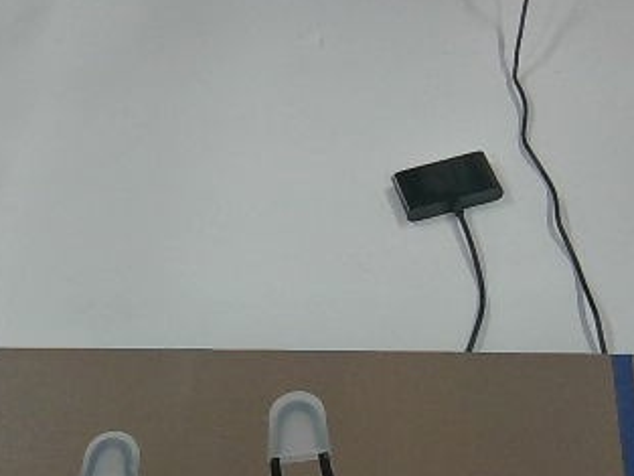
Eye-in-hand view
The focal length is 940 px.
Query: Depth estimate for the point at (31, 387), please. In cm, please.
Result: Depth: 53.7 cm.
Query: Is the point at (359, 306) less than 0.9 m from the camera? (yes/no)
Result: yes
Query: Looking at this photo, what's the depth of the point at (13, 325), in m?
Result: Somewhere near 0.707 m.
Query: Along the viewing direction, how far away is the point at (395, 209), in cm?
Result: 74.5 cm, roughly.
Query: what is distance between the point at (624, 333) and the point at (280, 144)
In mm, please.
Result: Just about 326 mm.
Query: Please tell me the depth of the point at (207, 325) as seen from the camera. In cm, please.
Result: I'd say 68.7 cm.
